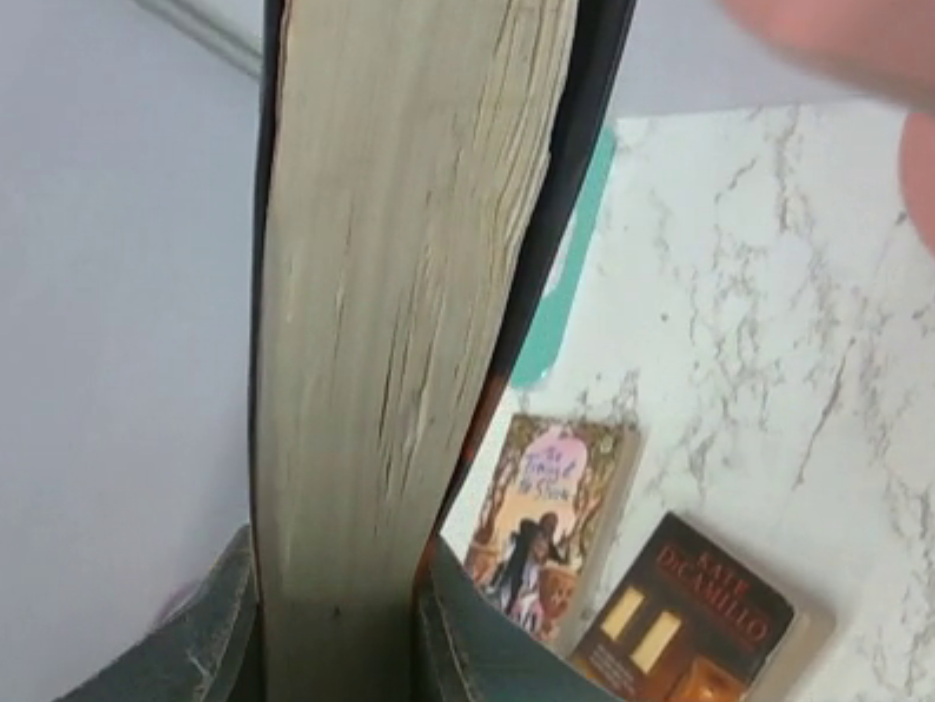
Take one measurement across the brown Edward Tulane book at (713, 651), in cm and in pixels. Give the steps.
Actual size ≈ 12.9 cm
Edge pixels: (617, 586), (780, 697)
Apparent size = √((780 − 617)² + (697 − 586)²) = 197 px
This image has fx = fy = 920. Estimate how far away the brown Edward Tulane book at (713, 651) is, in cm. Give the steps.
Depth = focal length × actual size ÷ apparent size = 920 × 12.9 ÷ 197 = 60.2 cm
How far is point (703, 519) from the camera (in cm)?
61.7
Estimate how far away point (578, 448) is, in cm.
70.3
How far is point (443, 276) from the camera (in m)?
0.093
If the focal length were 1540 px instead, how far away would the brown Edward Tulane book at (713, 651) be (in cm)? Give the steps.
Depth = focal length × actual size ÷ apparent size = 1540 × 12.9 ÷ 197 = 100.8 cm
